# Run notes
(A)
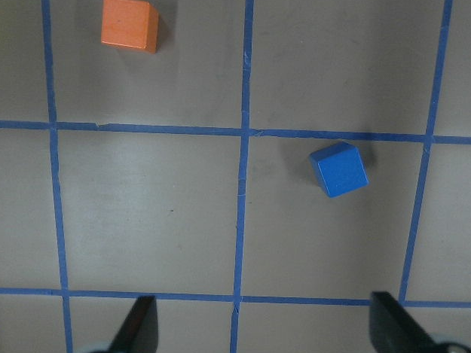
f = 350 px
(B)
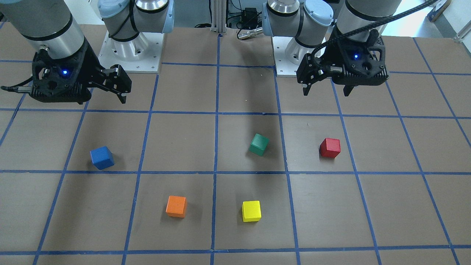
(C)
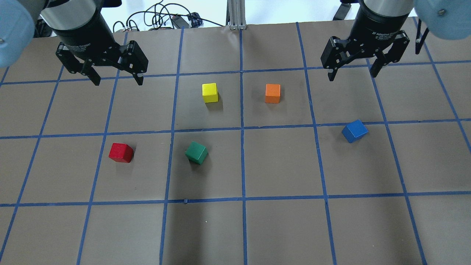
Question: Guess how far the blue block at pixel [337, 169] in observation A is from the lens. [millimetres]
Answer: 409 millimeters

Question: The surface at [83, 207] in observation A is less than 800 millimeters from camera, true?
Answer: yep

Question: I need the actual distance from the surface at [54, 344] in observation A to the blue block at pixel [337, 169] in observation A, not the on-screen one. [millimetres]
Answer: 480 millimeters

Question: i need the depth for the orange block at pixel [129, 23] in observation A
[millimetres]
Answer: 374 millimeters

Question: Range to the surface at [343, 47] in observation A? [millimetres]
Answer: 426 millimeters

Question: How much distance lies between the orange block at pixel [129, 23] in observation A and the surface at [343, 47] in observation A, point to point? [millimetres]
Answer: 251 millimeters

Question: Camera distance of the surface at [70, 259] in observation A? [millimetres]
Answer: 489 millimeters

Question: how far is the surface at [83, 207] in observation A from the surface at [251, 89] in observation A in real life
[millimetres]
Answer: 272 millimeters

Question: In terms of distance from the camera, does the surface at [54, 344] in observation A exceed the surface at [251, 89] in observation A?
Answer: yep

